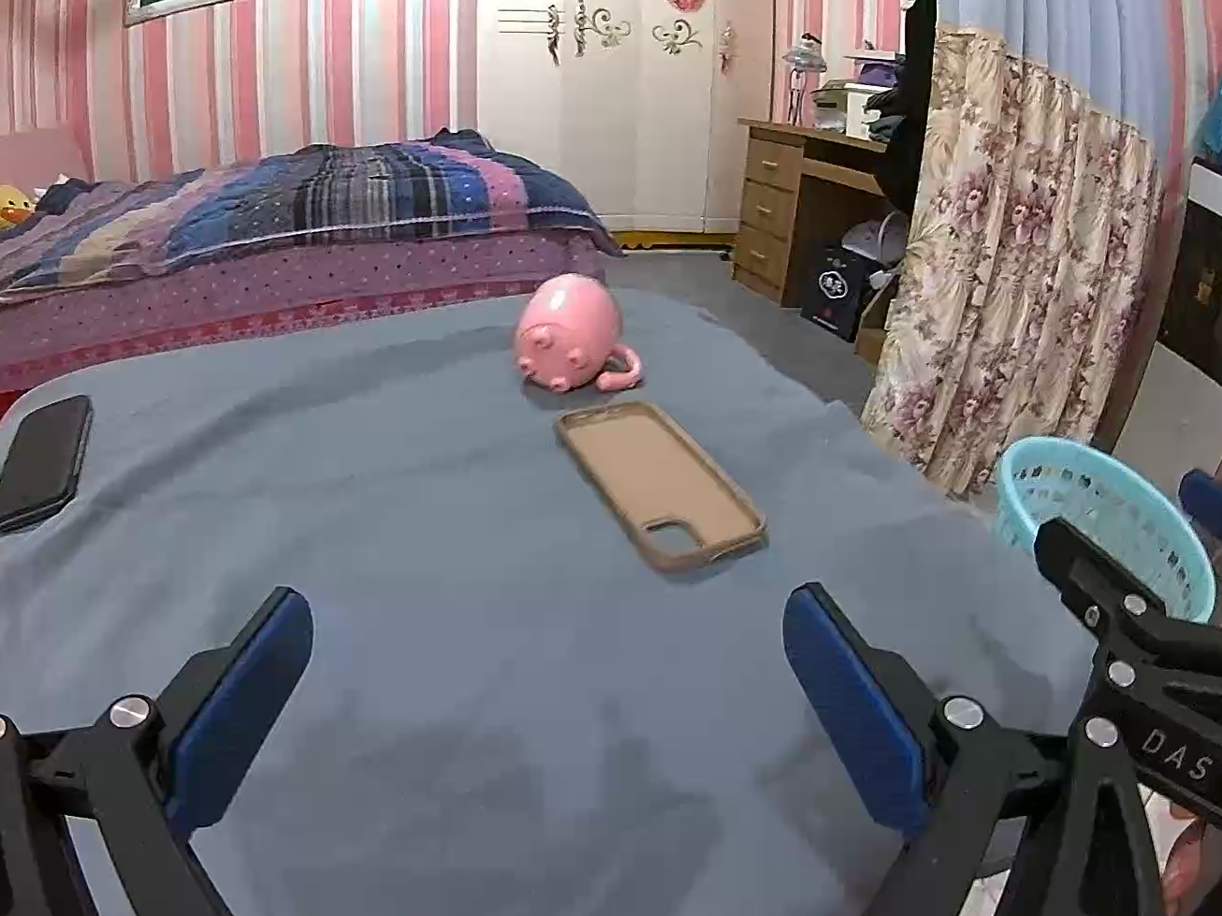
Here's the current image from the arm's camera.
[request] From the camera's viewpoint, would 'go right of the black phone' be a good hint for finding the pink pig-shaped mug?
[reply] Yes.
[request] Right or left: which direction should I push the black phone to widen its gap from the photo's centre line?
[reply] Left.
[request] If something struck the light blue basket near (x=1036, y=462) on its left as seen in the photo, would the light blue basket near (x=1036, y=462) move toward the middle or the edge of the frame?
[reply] The edge.
